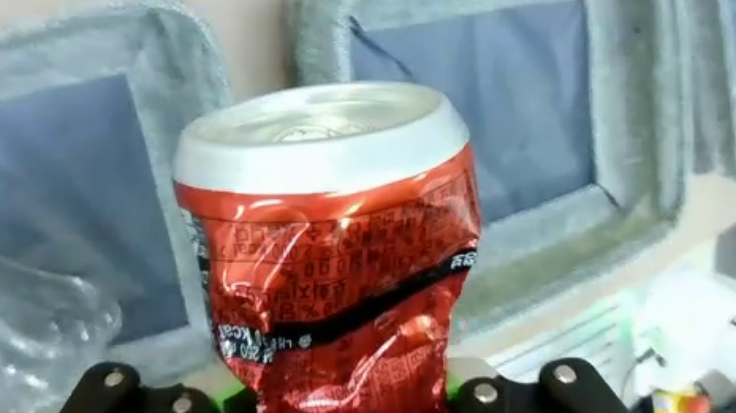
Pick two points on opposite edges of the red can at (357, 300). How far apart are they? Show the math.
Physical size ≈ 4.9 cm
Edge pixels: (211, 325), (462, 283)
Size in the image = √((462 - 211)² + (325 - 283)²) = 254 px
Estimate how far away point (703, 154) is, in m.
0.447
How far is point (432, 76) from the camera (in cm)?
37.1
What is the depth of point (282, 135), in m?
0.105
